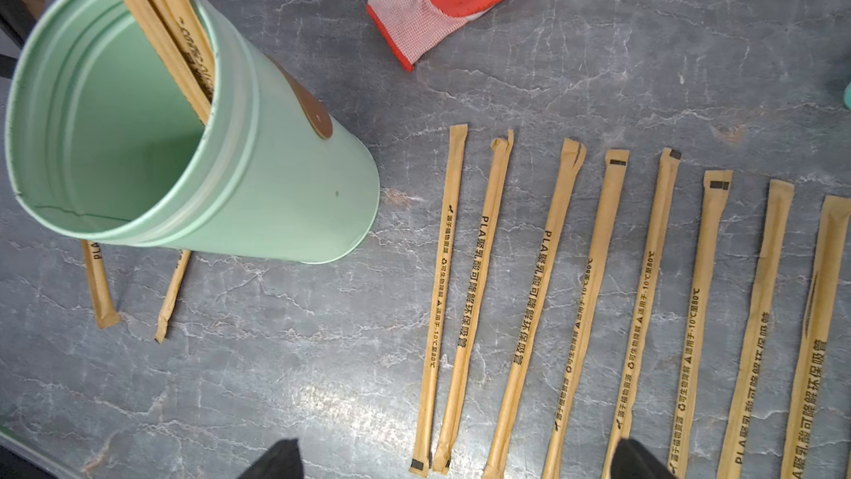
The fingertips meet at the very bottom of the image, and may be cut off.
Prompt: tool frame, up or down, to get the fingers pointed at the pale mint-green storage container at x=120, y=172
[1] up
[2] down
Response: [1]

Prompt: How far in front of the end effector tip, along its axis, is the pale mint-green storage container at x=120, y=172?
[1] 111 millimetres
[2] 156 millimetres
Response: [1]

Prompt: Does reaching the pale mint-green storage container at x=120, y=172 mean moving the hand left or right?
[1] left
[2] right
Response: [1]

